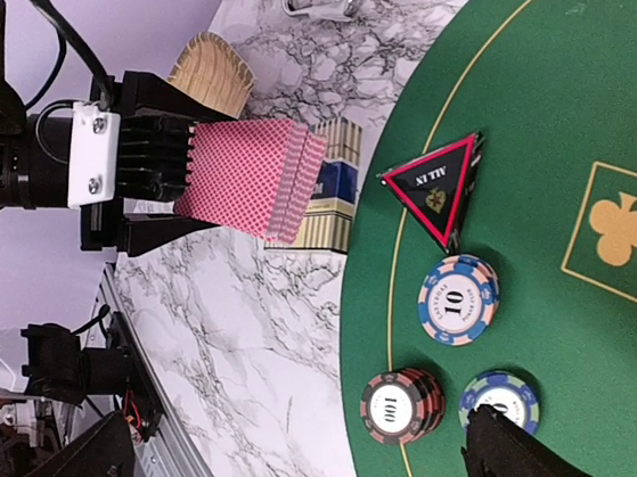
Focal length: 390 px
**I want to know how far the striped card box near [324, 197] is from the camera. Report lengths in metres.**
0.250

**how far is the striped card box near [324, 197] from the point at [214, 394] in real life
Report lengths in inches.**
8.1

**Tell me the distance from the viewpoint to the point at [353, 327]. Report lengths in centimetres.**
23.8

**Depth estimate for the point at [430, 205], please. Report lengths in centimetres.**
20.6

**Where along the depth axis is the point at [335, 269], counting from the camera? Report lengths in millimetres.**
260

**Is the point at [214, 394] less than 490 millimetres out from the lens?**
yes

